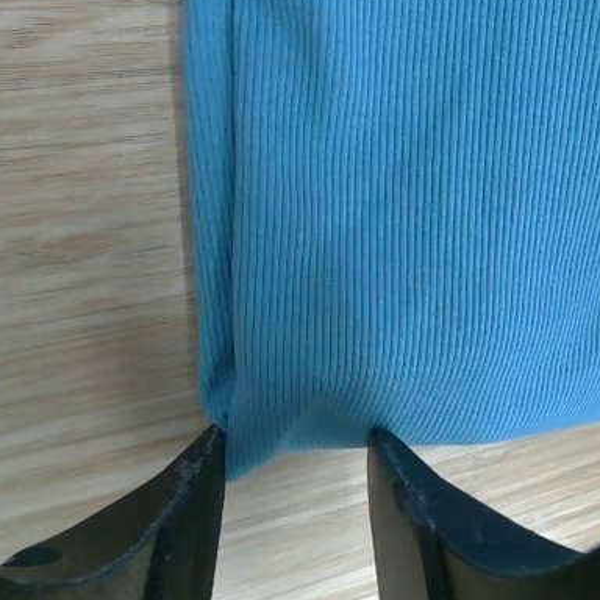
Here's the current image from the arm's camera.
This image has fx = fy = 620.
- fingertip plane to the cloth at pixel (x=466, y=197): 33 millimetres
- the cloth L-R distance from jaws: Right: 37 millimetres
